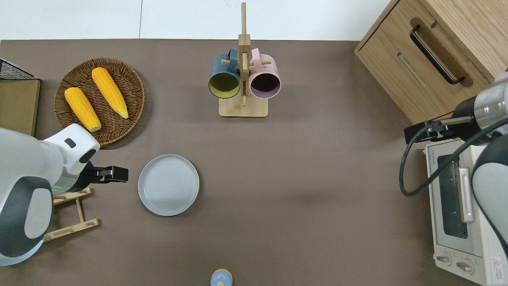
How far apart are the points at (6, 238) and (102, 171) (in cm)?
23.1
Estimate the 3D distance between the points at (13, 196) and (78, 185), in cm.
16.3
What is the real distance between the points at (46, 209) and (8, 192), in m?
0.056
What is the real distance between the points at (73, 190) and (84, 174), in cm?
3.9
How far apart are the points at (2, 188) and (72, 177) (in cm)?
13.0
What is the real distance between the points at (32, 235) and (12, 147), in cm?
12.2
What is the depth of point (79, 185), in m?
0.523
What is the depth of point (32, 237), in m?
0.380
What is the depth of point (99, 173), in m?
0.571
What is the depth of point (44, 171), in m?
0.420
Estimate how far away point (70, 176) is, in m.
0.477
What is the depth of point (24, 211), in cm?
36.2
